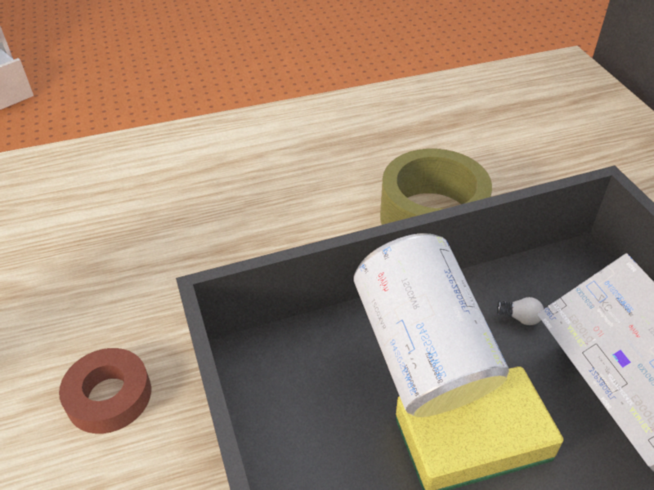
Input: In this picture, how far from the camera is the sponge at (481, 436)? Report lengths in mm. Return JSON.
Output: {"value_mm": 463}
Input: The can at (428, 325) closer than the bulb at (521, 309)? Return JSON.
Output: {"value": true}
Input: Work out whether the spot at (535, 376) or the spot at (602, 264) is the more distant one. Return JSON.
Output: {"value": "spot at (602, 264)"}
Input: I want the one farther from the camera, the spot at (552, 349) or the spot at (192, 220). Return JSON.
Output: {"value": "spot at (192, 220)"}
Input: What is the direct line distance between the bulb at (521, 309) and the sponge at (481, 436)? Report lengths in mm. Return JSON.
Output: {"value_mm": 134}
